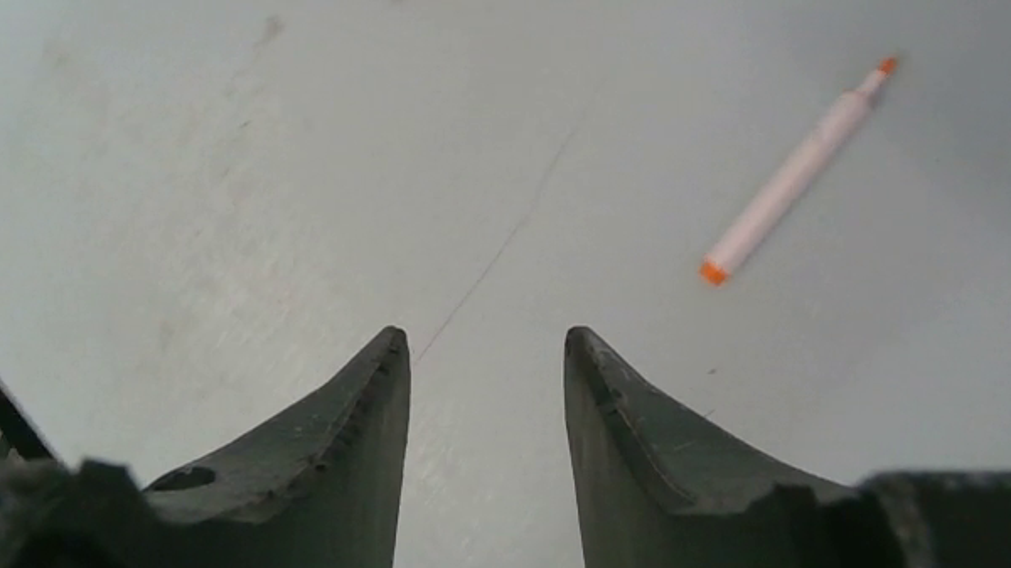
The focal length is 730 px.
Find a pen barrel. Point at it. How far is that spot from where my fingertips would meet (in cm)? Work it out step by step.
Where the fingertips would meet: at (484, 341), depth ≈ 14.9 cm
Pen barrel: at (806, 160), depth ≈ 29.1 cm
Ahead = object depth - fingertip depth = 29.1 - 14.9 = 14.2 cm
Right of the fingertips ≈ 12.9 cm
Down from the fingertips ≈ -5.5 cm
Total distance = √(ahead² + right² + down²) = √(14.2² + 12.9² + (-5.5)²) = 20.0 cm
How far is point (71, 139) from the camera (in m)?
0.411
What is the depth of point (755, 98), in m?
0.302
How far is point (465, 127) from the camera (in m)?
0.340
